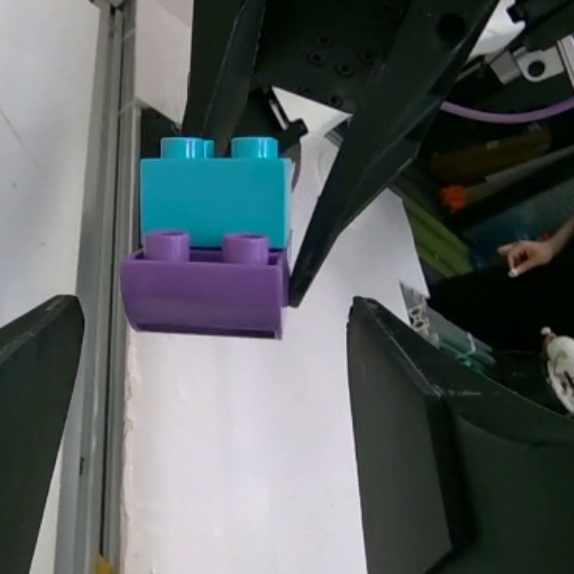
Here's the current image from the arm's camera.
What sign is the purple lego at column 181, row 287's horizontal offset from centre if rightward counts as positive, positive or negative?
Answer: Negative.
If the camera rolled a half turn around its lens axis, which side of the image would the purple lego at column 181, row 287 be on, right or left?
Answer: Right.
